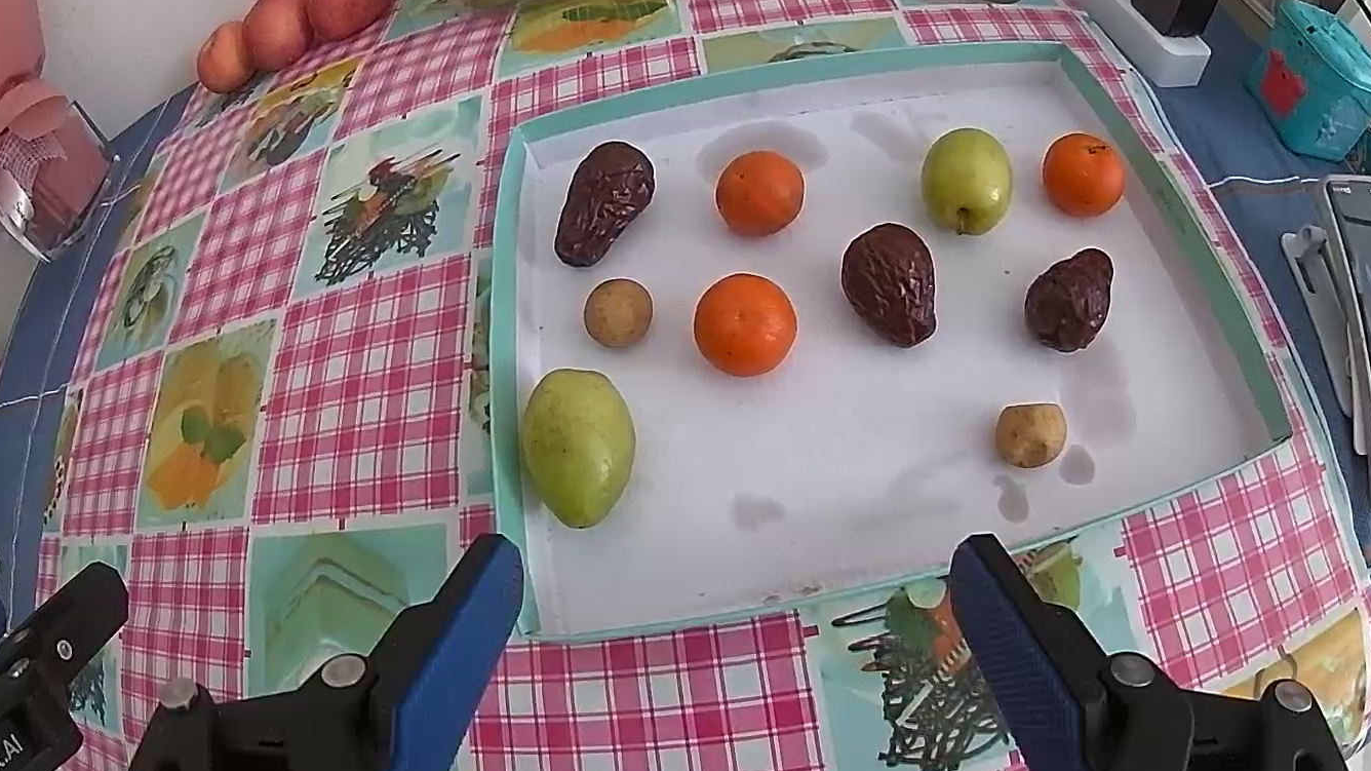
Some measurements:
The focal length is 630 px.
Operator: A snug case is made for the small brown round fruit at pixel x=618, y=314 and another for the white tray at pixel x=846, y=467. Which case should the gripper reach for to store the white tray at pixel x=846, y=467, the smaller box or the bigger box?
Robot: The bigger box
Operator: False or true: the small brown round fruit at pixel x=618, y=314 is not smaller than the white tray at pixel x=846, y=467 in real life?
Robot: False
